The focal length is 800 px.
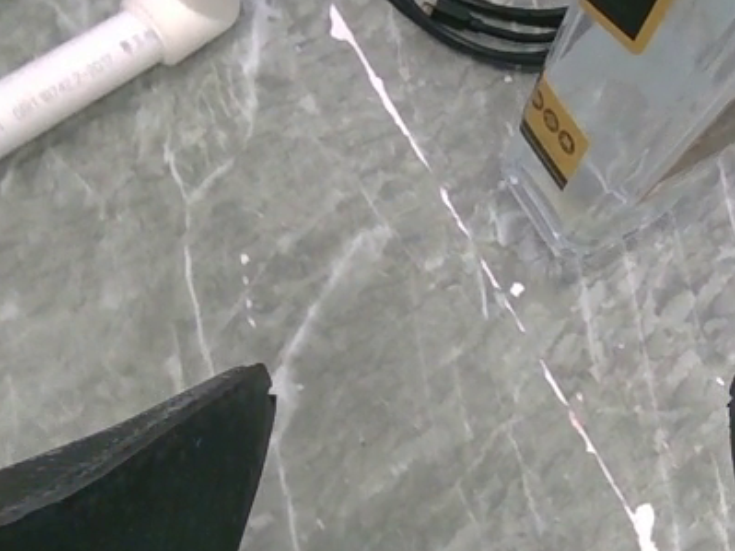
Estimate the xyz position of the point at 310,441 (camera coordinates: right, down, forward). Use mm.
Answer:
(-23, 71, 349)

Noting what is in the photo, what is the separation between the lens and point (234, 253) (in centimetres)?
37.3

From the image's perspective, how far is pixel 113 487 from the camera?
3.98 inches

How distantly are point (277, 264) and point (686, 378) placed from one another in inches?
8.26

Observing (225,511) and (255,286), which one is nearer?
(225,511)

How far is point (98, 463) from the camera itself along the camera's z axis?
0.103m

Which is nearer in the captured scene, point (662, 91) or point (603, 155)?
point (662, 91)

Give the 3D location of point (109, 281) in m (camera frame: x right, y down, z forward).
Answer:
(-0.105, 0.003, 0.360)

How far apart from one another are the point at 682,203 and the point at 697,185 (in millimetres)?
17

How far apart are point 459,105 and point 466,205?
58 millimetres

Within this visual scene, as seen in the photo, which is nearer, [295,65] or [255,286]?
[255,286]

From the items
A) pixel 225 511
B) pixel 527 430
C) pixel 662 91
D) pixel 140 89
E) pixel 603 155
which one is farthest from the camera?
pixel 140 89

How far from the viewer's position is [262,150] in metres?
0.393

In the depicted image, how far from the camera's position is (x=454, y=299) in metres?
0.381

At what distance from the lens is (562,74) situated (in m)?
0.281

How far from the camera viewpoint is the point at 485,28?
432 mm

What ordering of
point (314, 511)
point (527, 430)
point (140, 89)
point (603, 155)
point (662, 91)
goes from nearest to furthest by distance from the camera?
1. point (662, 91)
2. point (603, 155)
3. point (314, 511)
4. point (527, 430)
5. point (140, 89)

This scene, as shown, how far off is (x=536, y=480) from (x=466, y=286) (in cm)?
9.7

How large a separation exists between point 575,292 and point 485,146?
3.53 inches

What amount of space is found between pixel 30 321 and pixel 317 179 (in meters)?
0.134

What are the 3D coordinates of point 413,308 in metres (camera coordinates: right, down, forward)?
(0.023, 0.016, 0.376)

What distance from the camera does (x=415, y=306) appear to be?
1.238 ft

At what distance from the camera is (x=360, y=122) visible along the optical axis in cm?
40.7
